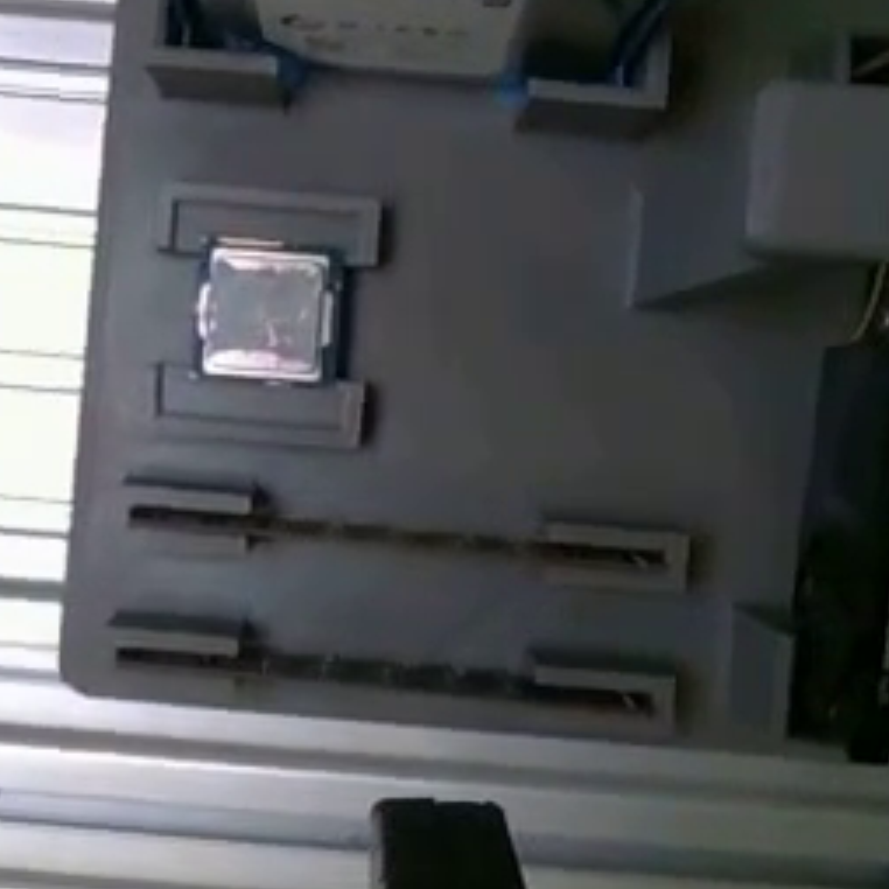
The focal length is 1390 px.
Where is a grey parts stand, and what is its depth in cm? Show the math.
Location: (516, 526)
Endpoints: (444, 722), (497, 97)
Size in pixels = √((497 - 444)² + (722 - 97)²) = 627 px
Physical size ≈ 16.6 cm
Depth = focal length · physical size / size in pixels = 1390 · 16.6 / 627 = 36.8 cm
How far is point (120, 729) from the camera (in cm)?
37.6
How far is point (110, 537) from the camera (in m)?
0.364
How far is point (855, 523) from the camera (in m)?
0.311
